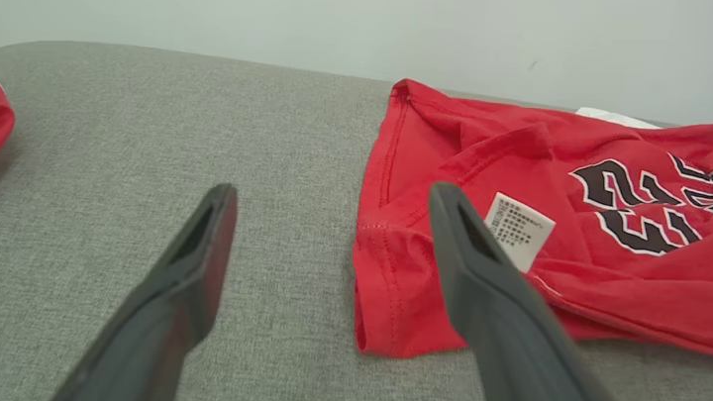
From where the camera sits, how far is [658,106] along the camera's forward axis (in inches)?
26.82

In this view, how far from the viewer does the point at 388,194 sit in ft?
0.932

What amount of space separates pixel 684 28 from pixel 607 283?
1.831ft

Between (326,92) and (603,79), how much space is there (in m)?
0.442

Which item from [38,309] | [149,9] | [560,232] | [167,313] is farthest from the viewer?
[149,9]

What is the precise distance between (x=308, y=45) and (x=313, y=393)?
49.6cm

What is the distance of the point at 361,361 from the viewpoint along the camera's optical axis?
0.208m

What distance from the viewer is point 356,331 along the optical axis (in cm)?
21.1

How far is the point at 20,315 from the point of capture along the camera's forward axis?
0.638 ft

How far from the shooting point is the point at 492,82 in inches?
25.60

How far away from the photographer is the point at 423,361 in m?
0.213

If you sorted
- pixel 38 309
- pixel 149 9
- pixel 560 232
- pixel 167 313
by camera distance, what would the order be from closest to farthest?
1. pixel 167 313
2. pixel 38 309
3. pixel 560 232
4. pixel 149 9

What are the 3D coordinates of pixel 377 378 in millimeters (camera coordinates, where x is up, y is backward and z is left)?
(-71, -204, -8)

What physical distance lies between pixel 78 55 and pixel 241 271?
30.7cm

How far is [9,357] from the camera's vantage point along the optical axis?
0.182 meters

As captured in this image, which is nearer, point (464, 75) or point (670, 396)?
point (670, 396)

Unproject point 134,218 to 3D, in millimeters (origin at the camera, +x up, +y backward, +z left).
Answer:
(-9, -242, 114)

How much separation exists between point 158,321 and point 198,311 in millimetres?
11

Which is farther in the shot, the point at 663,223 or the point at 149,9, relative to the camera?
the point at 149,9

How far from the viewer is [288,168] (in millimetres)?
294

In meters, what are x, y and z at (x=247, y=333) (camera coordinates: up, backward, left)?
(-0.055, -0.208, 0.047)

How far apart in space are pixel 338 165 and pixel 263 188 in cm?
5.3
